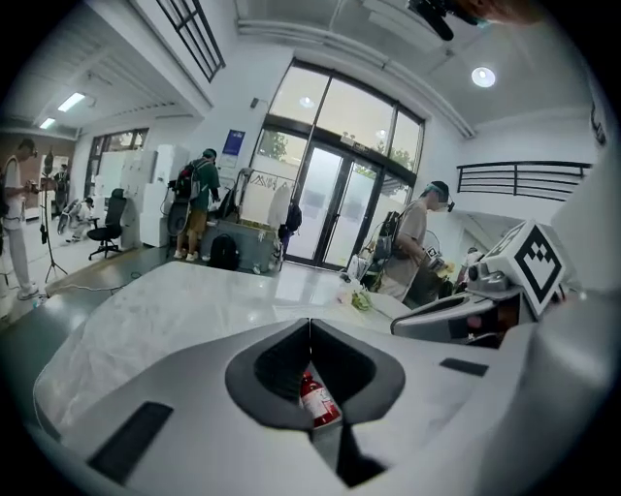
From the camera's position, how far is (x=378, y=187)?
2883 millimetres

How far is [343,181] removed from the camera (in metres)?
2.79

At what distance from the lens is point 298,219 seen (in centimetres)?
248.6

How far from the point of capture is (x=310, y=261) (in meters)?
3.11

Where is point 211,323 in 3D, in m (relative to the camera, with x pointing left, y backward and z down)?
(0.240, -0.294, 0.182)

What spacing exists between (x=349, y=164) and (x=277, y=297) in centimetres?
306.8

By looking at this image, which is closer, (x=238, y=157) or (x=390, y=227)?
(x=390, y=227)

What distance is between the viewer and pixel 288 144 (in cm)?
244.6

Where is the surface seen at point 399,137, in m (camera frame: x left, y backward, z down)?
(-2.142, -2.698, -2.685)

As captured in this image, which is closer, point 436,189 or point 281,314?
point 281,314

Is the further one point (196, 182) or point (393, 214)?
point (196, 182)

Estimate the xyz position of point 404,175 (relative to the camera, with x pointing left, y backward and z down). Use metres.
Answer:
(-2.203, -2.890, -1.706)

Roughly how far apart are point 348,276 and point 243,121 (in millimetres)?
3502

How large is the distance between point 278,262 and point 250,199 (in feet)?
4.19

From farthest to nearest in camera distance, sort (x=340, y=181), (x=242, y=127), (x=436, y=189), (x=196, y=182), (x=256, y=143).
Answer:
(x=340, y=181) > (x=256, y=143) > (x=242, y=127) > (x=196, y=182) > (x=436, y=189)

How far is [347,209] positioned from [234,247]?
7.390ft

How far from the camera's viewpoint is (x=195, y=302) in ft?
1.09

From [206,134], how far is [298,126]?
1692 mm

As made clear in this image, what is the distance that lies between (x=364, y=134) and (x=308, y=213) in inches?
85.07

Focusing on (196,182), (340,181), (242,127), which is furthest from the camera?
(340,181)

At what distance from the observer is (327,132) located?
243.2 centimetres

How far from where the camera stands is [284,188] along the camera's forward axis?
234.1cm

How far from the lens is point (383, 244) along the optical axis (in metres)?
1.15
